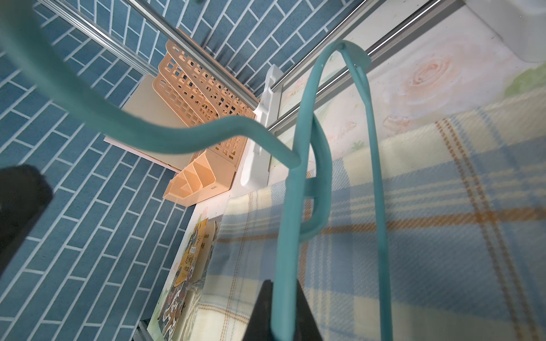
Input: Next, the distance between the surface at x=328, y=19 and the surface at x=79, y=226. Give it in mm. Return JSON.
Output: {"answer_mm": 841}
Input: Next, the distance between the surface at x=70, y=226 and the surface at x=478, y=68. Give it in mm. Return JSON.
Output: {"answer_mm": 851}
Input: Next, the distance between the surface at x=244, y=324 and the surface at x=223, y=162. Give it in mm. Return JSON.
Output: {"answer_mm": 344}
